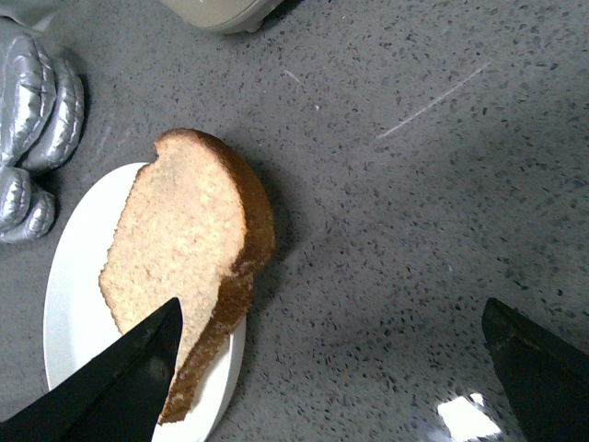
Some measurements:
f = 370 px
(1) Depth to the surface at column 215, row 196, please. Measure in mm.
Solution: Approximately 159 millimetres.
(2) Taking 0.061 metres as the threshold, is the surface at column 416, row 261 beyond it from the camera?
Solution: yes
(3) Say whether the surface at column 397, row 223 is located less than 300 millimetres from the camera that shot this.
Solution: yes
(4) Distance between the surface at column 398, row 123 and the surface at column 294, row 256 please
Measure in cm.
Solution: Straight line: 7.7 centimetres.
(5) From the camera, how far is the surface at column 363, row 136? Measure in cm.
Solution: 16.6 centimetres from the camera.
